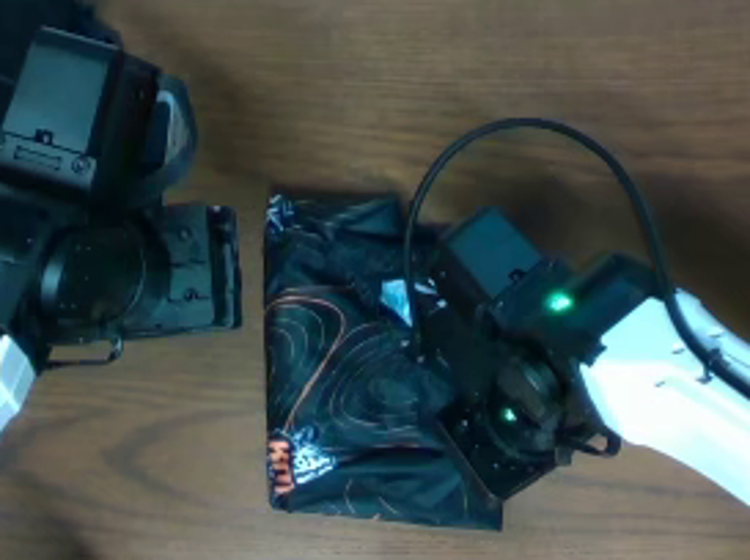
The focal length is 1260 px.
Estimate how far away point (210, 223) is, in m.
0.64
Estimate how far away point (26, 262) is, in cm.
46.0
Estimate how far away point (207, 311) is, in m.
0.63
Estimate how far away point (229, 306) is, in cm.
65.1
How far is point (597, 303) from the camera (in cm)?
60.7
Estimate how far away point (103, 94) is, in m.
0.53
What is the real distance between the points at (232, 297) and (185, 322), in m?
0.03
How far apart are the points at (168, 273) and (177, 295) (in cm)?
1.2
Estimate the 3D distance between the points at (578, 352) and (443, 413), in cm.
19.2
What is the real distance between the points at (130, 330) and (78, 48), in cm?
17.0
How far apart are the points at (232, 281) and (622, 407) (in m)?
0.21
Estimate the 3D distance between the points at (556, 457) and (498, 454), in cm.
3.7
